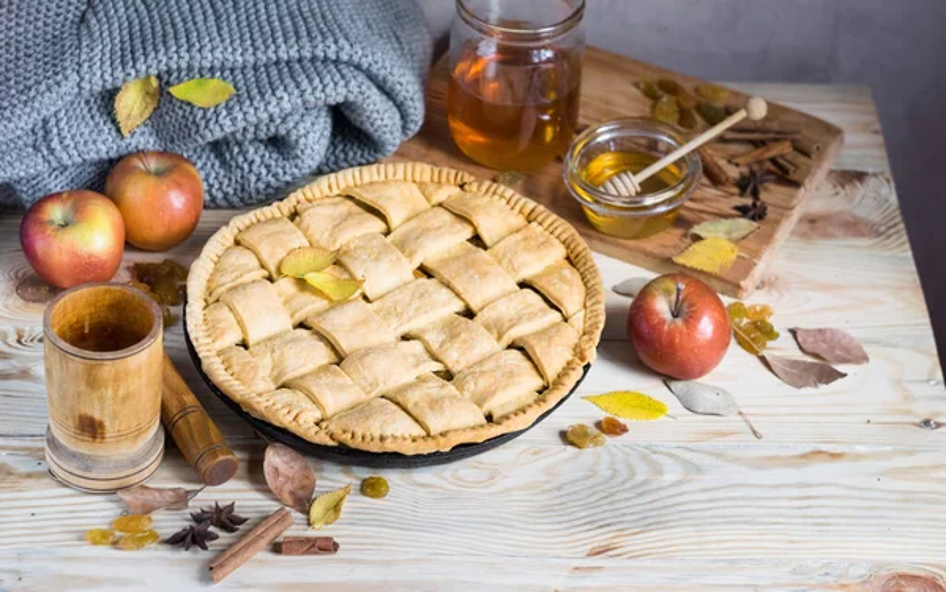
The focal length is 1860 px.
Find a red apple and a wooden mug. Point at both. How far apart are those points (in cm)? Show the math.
Red apple: at (678, 327), depth ≈ 122.0 cm
Wooden mug: at (103, 385), depth ≈ 107.8 cm
Offset across the image ≈ 35.0 cm
Depth offset = 122.0 - 107.8 = 14.2 cm
Total distance = √(offset across the image² + depth offset²) = √(35.0² + 14.2²) = 37.8 cm
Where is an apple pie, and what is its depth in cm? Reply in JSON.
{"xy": [409, 314], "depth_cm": 121.8}
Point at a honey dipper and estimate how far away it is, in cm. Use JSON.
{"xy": [634, 180], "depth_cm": 133.0}
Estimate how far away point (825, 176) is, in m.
1.431
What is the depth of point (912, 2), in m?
1.509
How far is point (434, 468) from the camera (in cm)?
117.8
